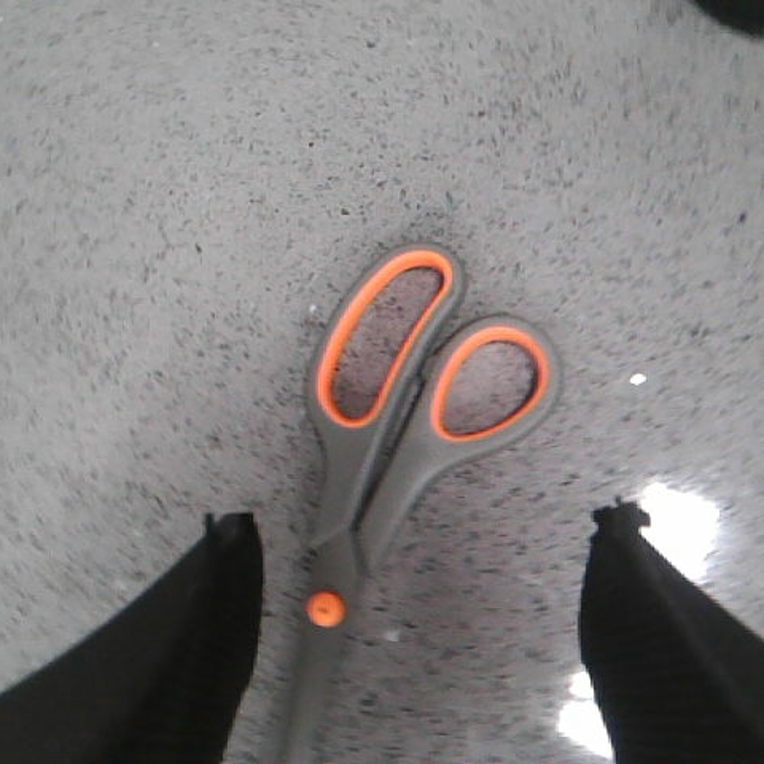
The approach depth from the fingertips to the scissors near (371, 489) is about 126 mm.
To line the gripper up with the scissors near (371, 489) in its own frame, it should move 16 mm left and 60 mm down.
